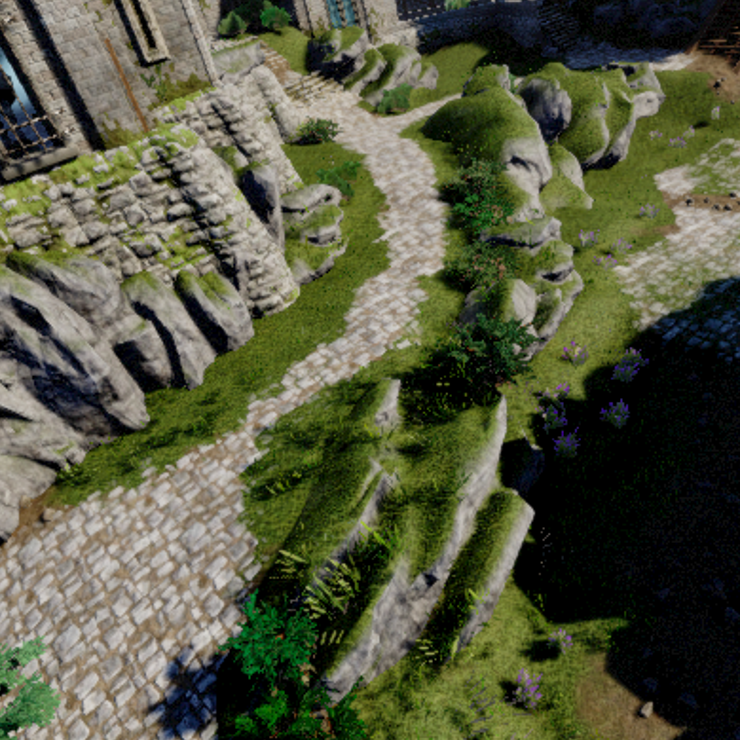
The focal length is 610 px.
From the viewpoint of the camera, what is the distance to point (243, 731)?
894 cm

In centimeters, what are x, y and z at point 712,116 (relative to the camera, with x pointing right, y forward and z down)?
(1524, 2699, -1115)

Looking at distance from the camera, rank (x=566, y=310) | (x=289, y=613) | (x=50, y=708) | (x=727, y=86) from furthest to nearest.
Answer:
(x=727, y=86)
(x=566, y=310)
(x=289, y=613)
(x=50, y=708)

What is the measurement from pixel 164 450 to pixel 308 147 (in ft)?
57.6

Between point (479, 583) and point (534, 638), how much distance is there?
59.9 inches

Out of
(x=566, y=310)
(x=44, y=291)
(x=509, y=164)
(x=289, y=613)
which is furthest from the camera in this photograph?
(x=509, y=164)

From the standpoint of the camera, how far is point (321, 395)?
14330 mm

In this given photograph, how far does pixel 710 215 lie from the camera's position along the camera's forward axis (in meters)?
21.0

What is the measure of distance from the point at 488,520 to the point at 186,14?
1650 centimetres

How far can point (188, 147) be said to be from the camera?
1604cm

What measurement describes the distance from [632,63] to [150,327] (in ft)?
87.3

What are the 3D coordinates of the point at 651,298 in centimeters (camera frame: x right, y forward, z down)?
(840, 1778, -207)

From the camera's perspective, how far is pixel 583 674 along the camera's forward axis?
32.8 feet

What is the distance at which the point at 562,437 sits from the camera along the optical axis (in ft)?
44.6

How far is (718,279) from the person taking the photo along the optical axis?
1780 cm

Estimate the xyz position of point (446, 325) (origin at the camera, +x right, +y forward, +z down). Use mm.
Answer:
(1919, 14956, -1054)

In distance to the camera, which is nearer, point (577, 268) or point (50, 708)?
point (50, 708)

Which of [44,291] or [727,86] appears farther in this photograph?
[727,86]

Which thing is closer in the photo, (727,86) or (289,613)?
(289,613)

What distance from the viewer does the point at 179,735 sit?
9402mm

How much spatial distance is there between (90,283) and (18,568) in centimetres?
644

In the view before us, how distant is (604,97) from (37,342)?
2421 centimetres

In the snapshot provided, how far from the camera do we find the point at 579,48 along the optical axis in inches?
1409
